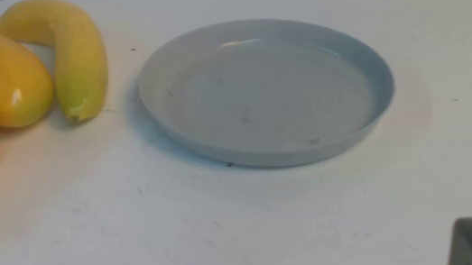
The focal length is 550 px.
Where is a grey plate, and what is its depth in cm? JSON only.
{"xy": [265, 89], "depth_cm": 43.2}
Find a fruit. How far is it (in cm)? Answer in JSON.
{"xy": [18, 84], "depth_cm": 36.0}
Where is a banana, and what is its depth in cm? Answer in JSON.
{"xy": [67, 48], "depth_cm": 40.5}
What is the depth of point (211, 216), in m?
0.33
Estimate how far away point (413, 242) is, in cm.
31.6
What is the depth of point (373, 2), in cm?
58.2
